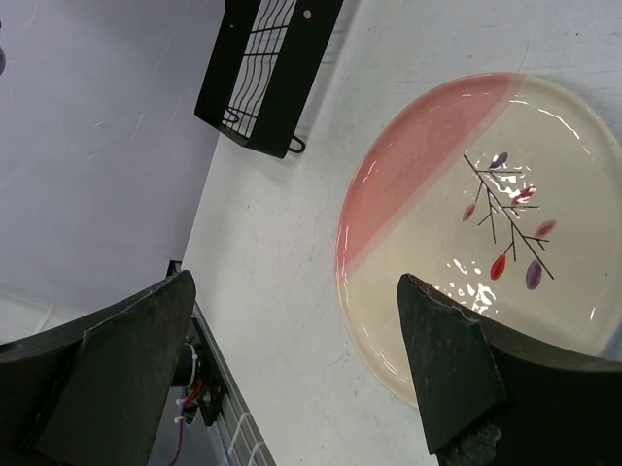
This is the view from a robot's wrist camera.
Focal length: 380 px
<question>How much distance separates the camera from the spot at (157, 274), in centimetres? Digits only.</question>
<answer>85.2</answer>
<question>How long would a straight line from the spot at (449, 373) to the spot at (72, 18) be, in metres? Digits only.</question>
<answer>0.802</answer>
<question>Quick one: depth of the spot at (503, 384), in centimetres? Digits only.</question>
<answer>6.8</answer>
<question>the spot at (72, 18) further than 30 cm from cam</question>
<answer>Yep.</answer>
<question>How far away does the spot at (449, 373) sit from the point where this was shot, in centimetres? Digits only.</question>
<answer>9.5</answer>
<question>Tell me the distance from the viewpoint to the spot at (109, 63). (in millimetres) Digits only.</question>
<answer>677</answer>
